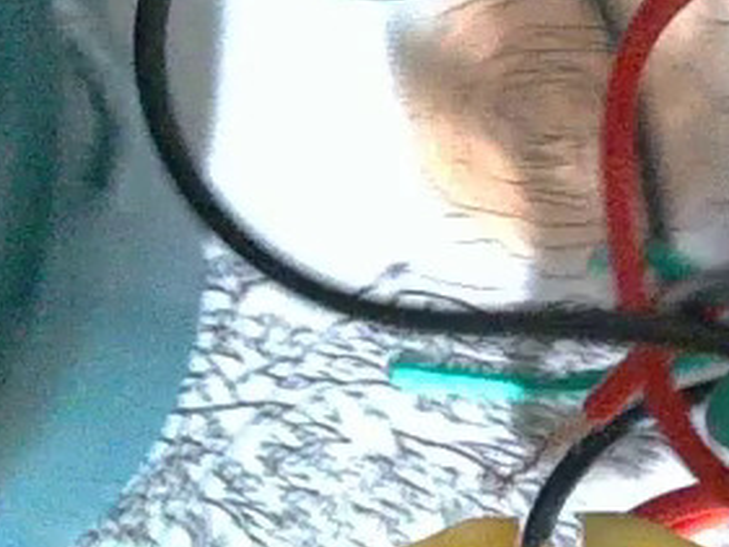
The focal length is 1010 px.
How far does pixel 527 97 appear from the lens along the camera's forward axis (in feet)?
0.420

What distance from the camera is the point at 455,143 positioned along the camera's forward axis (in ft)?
0.424

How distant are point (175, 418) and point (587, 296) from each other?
2.11 inches

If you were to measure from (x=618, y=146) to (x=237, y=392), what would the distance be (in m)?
0.057

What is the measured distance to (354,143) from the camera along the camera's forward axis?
0.434 feet

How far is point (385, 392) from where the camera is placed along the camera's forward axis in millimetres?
127

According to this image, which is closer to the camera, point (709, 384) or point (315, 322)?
point (709, 384)

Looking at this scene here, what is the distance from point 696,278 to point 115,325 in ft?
0.182

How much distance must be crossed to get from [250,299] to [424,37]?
0.041m

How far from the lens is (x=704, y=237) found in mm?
121

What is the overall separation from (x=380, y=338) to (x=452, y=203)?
1.9cm

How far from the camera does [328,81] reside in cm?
13.4

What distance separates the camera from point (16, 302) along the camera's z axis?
0.070m

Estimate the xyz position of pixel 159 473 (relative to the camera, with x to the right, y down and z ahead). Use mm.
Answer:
(-25, 24, 132)

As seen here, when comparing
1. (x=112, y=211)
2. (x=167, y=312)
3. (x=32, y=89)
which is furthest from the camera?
(x=167, y=312)

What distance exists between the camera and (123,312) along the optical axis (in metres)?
0.098

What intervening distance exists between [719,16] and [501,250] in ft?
0.136

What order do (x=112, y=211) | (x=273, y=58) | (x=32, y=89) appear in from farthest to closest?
(x=273, y=58), (x=112, y=211), (x=32, y=89)

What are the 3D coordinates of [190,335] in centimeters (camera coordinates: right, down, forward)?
(-2.0, 0.7, 12.8)

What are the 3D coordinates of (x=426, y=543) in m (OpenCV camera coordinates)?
(0.006, 0.023, 0.090)

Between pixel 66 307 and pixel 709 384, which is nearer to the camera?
pixel 66 307

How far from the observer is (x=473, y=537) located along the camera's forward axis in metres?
0.091
